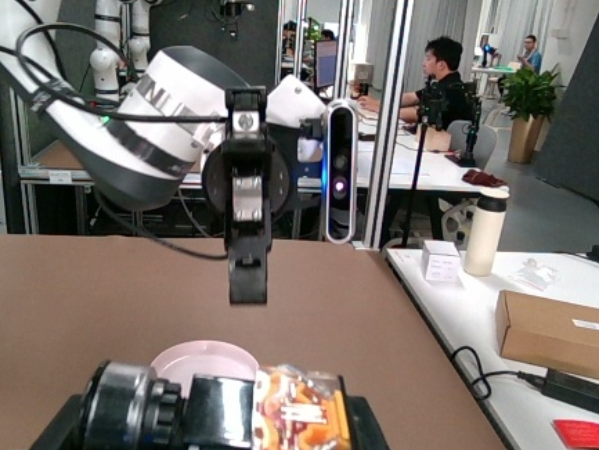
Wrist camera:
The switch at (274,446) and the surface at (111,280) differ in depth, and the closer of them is the switch at (274,446).
